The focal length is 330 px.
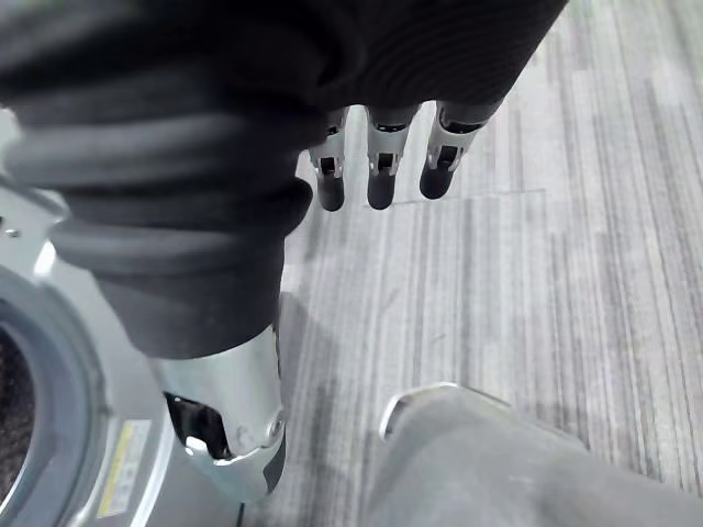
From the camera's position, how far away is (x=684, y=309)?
0.41m

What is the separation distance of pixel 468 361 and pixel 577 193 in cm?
31.4

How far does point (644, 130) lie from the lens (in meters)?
0.51

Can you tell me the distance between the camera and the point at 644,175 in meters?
0.49

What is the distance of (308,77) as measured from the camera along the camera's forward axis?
0.169 feet

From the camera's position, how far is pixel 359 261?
60.4 centimetres

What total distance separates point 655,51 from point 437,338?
2.052 ft

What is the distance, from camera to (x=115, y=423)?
365mm

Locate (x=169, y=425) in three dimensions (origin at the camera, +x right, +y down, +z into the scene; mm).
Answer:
(-221, 190, 421)

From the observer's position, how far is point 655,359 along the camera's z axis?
1.330 feet

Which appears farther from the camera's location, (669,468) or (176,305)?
(669,468)

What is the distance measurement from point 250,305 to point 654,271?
0.57 m

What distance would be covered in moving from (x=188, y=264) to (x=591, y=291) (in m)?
0.55

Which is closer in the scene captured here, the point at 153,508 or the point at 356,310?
the point at 153,508

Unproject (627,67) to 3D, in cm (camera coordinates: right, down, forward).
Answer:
(49.1, -36.1, 56.1)

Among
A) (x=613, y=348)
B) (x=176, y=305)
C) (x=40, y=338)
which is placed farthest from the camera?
(x=613, y=348)

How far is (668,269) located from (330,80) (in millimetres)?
576

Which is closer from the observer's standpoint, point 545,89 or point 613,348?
point 613,348

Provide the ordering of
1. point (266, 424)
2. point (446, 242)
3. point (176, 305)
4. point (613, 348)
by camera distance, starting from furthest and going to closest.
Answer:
1. point (446, 242)
2. point (613, 348)
3. point (266, 424)
4. point (176, 305)

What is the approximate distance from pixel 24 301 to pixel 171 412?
0.34 meters

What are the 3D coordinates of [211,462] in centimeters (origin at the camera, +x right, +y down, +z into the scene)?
(-2.9, 4.2, 7.4)

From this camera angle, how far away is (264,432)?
77mm

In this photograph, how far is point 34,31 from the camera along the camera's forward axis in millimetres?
40
